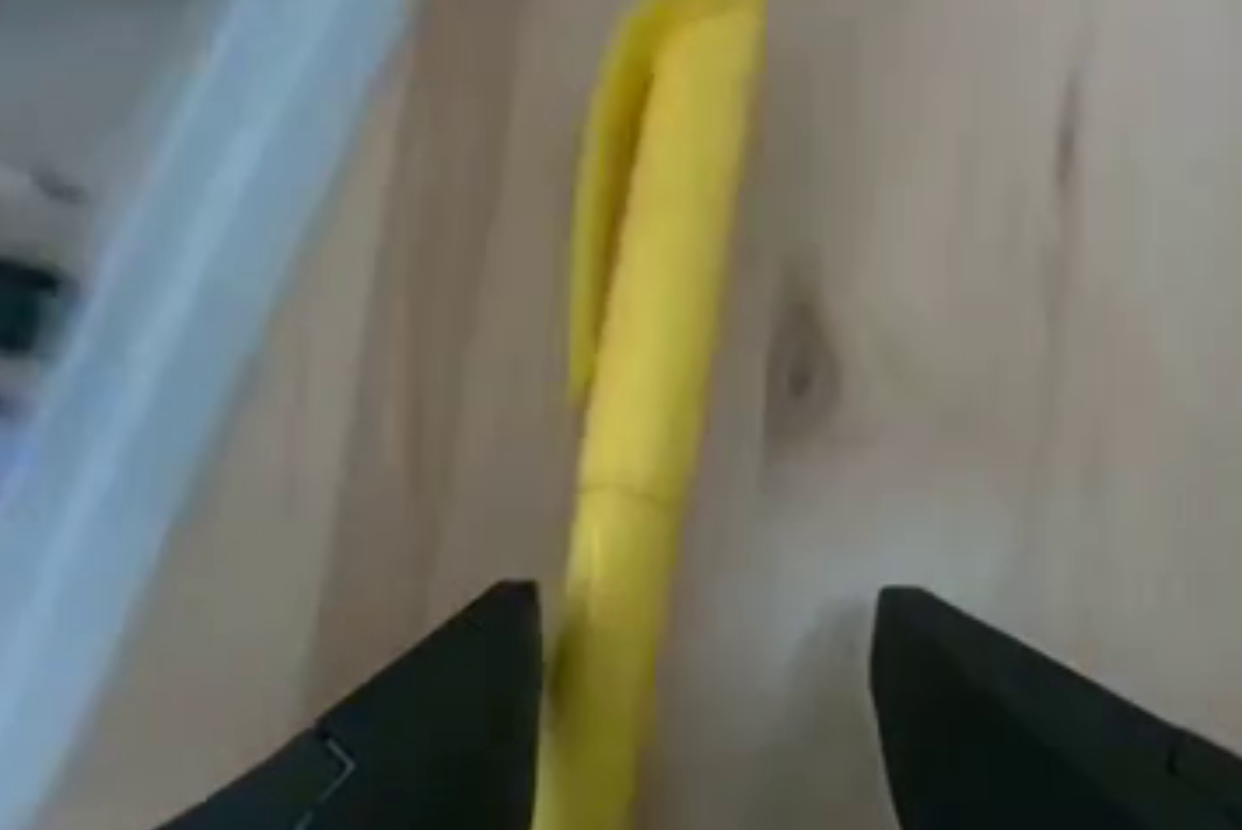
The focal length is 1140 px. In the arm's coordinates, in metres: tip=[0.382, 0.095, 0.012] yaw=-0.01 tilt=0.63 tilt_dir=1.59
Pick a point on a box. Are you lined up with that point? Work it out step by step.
Box: at (197, 250)
Going straight down, the gripper lands at: (708, 644)
Offset right in the image ≈ -0.052 m
Offset up in the image ≈ 0.038 m
Image right, in the arm's axes = (cos(yaw), sin(yaw)) = (cos(-0.01), sin(-0.01)) = (1.000, -0.010)
Image up, in the arm's axes = (-sin(yaw), cos(yaw)) = (0.010, 1.000)
Move = offset right × image right + offset up × image up = -0.052 × (1.000, -0.010) + 0.038 × (0.010, 1.000) = (-0.052, 0.039) m
New position = tip + move = (0.382, 0.095) + (-0.052, 0.039) = (0.330, 0.134) m
Distance to move = √((-0.052)² + 0.039²) = 0.065 m
Lined up (within 0.02 m)? 0.065 ≥ 0.02, so no
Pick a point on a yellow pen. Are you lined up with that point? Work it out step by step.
Yellow pen: at (645, 393)
Going straight down, the gripper lands at: (708, 644)
Offset right in the image ≈ -0.006 m
Offset up in the image ≈ 0.023 m
Image right, in the arm's axes = (cos(yaw), sin(yaw)) = (cos(-0.01), sin(-0.01)) = (1.000, -0.010)
Image up, in the arm's axes = (-sin(yaw), cos(yaw)) = (0.010, 1.000)
Move = offset right × image right + offset up × image up = -0.006 × (1.000, -0.010) + 0.023 × (0.010, 1.000) = (-0.006, 0.023) m
New position = tip + move = (0.382, 0.095) + (-0.006, 0.023) = (0.376, 0.118) m
Distance to move = √((-0.006)² + 0.023²) = 0.024 m
Lined up (within 0.02 m)? 0.024 ≥ 0.02, so no
